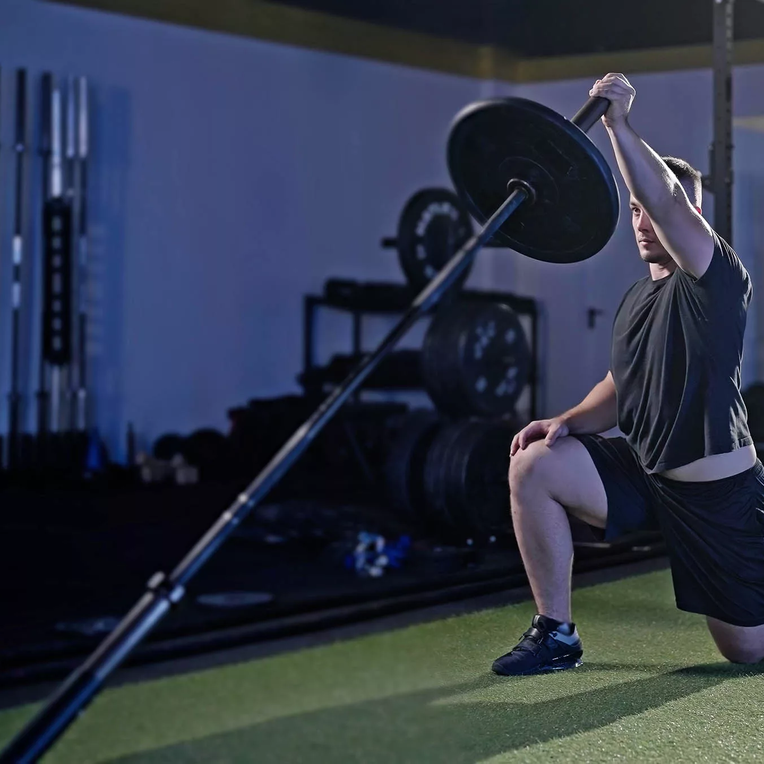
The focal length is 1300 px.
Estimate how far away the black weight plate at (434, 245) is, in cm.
505.5
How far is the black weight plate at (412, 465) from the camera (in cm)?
403.5
